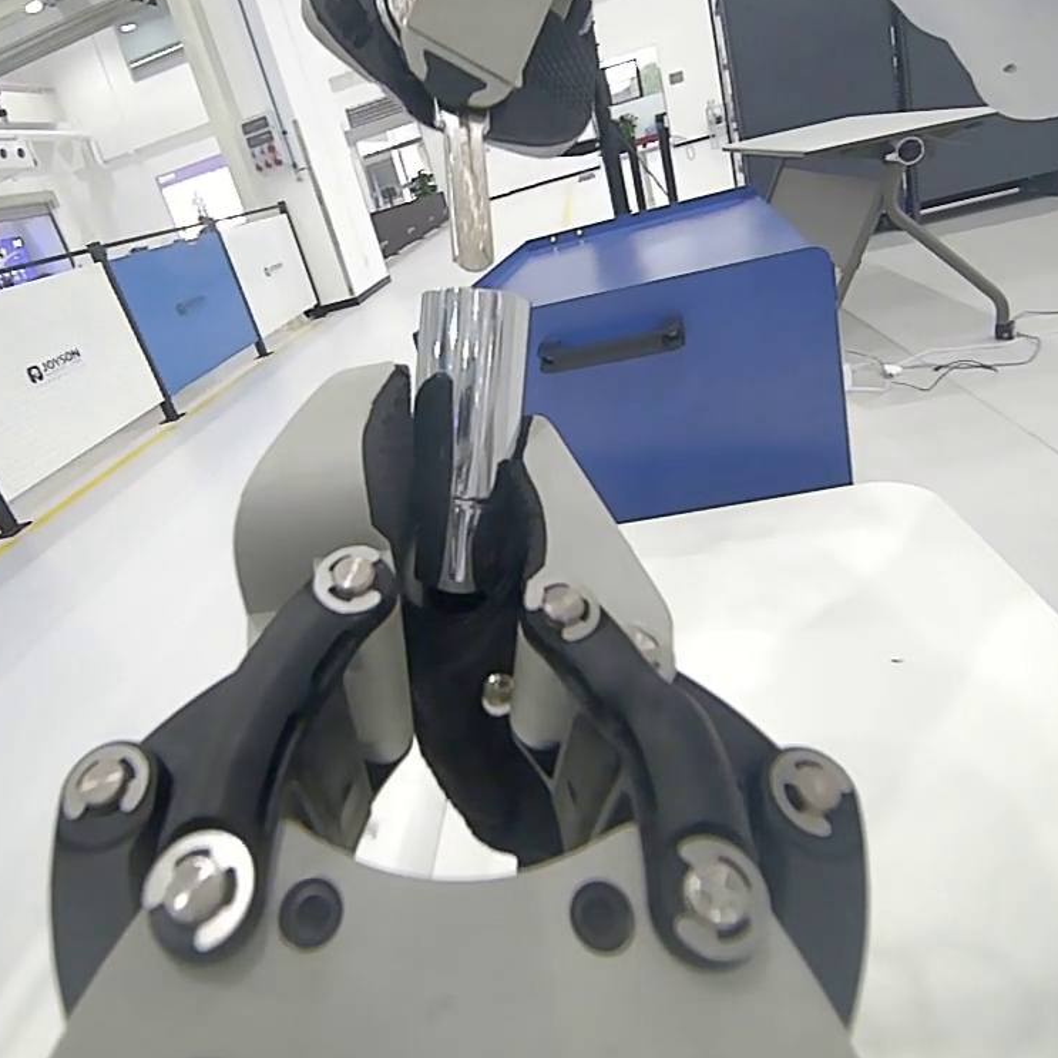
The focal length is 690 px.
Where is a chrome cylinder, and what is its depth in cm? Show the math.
Position in the image: (476, 331)
Edges: (453, 591), (476, 289)
Size in pixels = sqrt((476 - 453)^2 + (591 - 289)^2) = 303 px
True size: about 5.1 cm
Distance = focal length * true size / size in pixels = 690 * 5.1 / 303 = 11.6 cm
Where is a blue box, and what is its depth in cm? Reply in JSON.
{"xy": [684, 336], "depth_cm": 63.7}
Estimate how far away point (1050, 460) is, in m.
1.580
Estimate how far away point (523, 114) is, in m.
0.127
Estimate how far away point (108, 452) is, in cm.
422.4
